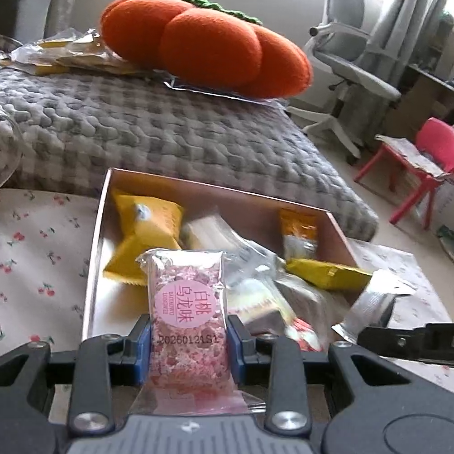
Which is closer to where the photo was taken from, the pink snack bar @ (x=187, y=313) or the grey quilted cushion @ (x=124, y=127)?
the pink snack bar
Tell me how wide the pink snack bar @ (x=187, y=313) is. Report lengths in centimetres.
3.1 cm
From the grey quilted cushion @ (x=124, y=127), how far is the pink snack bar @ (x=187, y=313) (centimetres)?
26.7 cm
